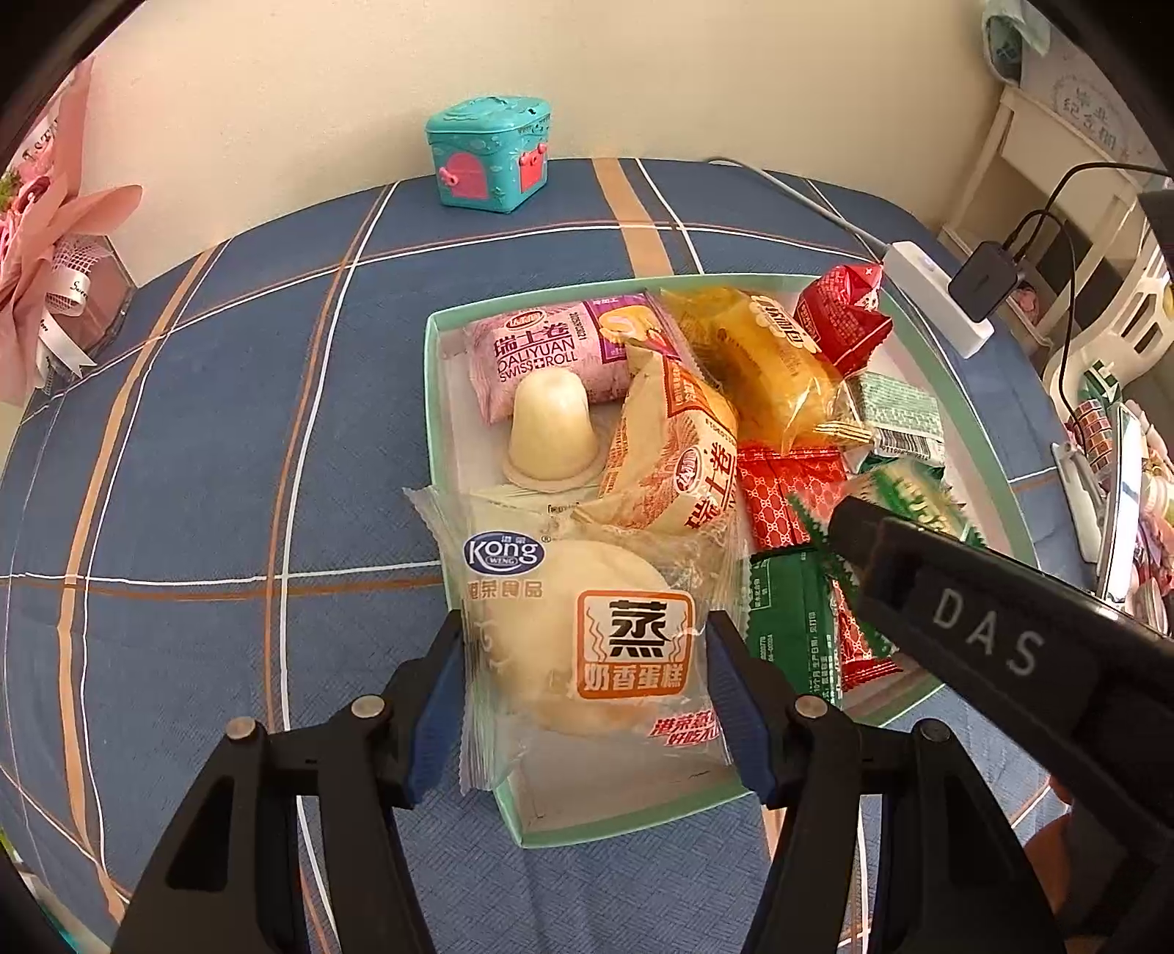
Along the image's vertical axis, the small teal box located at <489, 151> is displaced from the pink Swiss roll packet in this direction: up.
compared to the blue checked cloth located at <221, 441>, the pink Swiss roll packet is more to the right in this shot.
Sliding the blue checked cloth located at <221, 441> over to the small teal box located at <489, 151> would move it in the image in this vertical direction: up.
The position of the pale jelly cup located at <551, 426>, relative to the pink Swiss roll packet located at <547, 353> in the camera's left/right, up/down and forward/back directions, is 0.00 m right, 0.03 m down and 0.01 m back.
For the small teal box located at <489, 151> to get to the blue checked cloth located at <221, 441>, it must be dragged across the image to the left.
